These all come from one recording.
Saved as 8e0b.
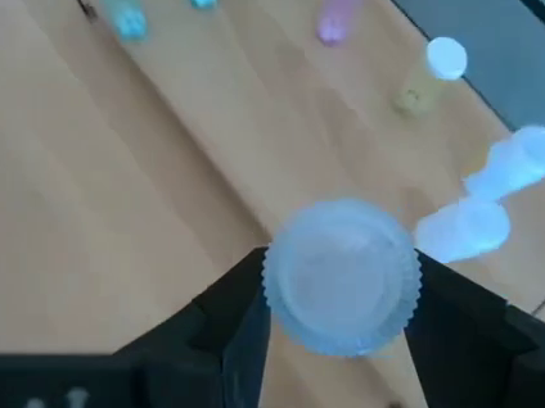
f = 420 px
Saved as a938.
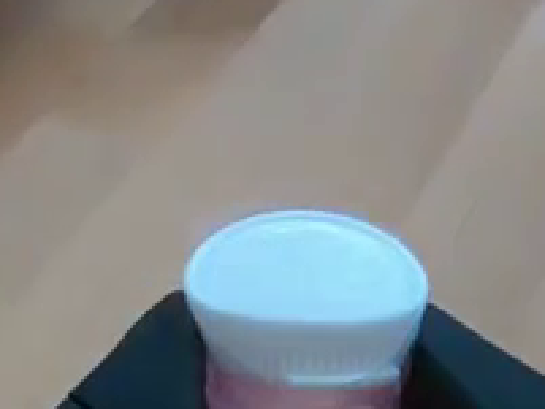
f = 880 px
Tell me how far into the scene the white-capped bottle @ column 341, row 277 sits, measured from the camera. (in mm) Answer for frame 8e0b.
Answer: 83 millimetres
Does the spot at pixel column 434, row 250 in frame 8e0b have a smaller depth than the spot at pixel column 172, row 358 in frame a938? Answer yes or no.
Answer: no
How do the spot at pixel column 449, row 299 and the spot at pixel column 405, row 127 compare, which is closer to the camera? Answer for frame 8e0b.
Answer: the spot at pixel column 449, row 299
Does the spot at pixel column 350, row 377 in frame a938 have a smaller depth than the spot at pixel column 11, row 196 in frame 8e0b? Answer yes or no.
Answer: yes
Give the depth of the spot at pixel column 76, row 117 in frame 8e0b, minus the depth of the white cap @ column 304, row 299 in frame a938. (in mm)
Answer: 229 millimetres
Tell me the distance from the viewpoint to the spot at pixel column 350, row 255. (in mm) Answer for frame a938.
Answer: 99 millimetres
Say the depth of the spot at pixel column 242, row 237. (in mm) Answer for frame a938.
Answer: 102 millimetres
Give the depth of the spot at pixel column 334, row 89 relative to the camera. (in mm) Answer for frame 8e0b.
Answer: 297 millimetres
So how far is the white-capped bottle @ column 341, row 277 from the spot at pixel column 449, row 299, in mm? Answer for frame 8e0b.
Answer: 21 millimetres
